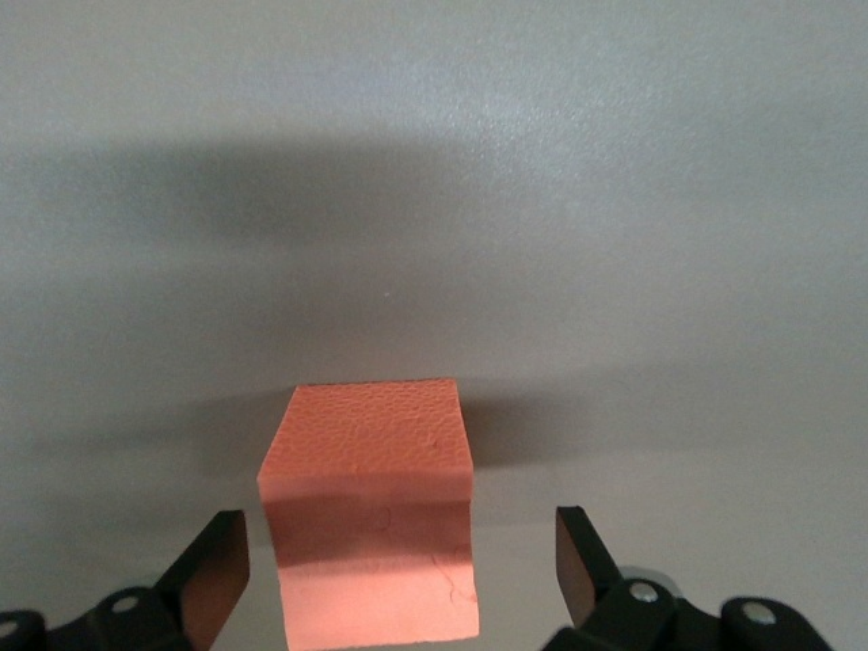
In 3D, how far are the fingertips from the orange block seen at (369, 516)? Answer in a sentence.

The gap from the gripper tips to the orange block seen at (369, 516) is around 0.023 m.

